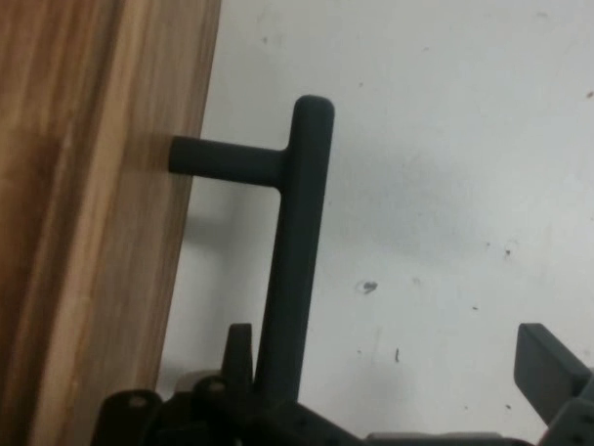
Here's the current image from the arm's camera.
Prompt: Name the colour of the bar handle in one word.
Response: Black

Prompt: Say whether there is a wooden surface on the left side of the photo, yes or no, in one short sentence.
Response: Yes, there is a wooden surface on the left side.

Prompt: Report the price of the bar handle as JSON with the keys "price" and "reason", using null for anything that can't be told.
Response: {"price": null, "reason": "The photo doesn't show what the handle cost."}

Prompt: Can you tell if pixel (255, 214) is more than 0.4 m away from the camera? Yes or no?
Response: no

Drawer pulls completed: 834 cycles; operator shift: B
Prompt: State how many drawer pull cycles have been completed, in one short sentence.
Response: 834 drawer pull cycles have been completed.

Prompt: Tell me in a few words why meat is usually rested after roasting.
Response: To keep its juices in.

